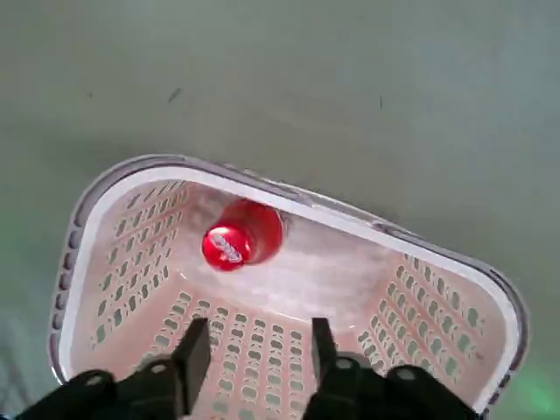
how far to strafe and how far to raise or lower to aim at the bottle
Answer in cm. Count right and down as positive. (-1.7, -2.6)
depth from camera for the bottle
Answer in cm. 24.6
